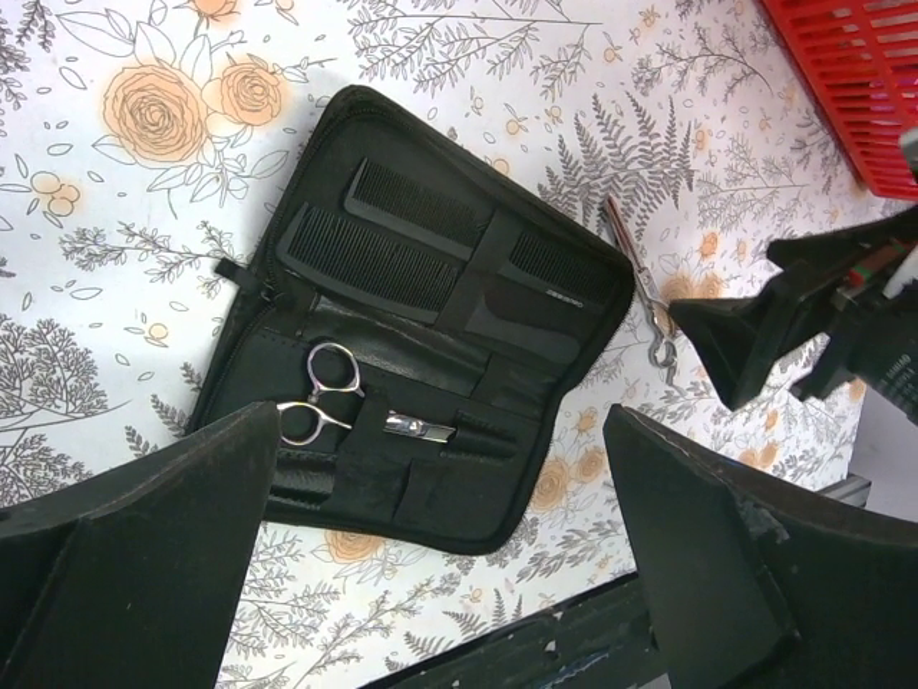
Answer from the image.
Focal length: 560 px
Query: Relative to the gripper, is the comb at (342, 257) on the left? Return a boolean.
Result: true
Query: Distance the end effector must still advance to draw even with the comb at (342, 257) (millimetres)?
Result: Approximately 124 millimetres.
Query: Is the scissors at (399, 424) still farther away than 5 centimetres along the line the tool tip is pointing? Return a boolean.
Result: true
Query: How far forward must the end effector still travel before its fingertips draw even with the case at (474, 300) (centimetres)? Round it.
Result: The case at (474, 300) is 14 centimetres ahead.
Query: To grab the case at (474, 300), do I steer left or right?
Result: Pretty sure it's right.
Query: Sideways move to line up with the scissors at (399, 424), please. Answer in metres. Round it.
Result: 0.03 metres to the left, approximately.
